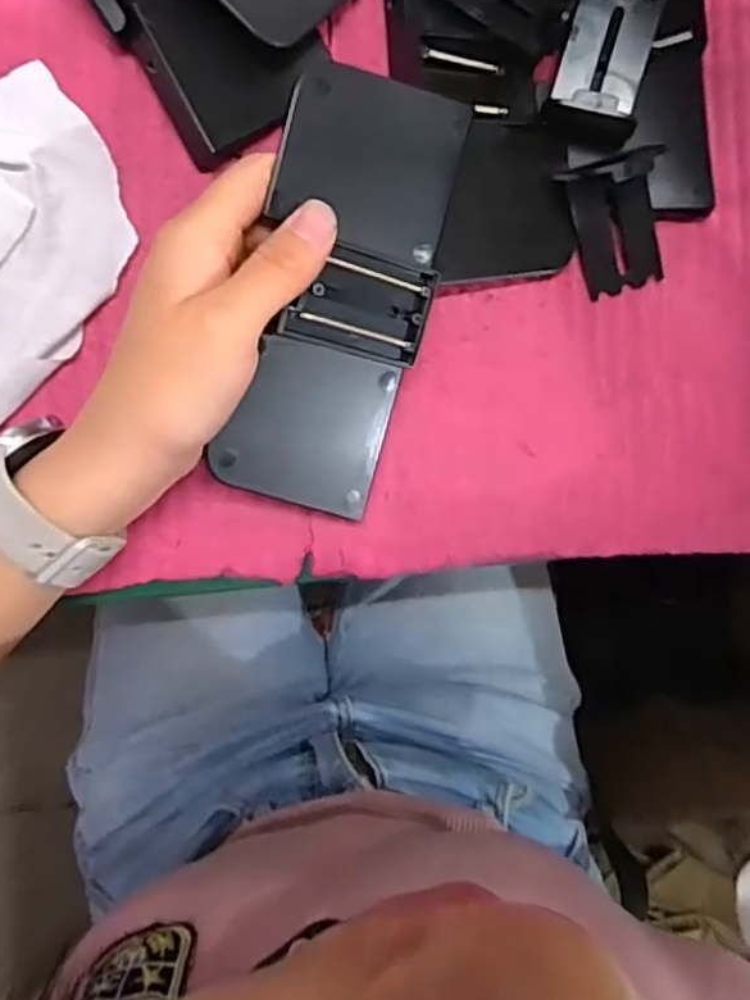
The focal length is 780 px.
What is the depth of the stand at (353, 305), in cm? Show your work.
Edge pixels: (385, 78), (286, 503)
True size: about 16.8 cm
Size in pixels = sqrt((385 - 286)^2 + (503 - 78)^2) = 436 px
Distance = focal length * true size / size in pixels = 780 * 16.8 / 436 = 30.1 cm
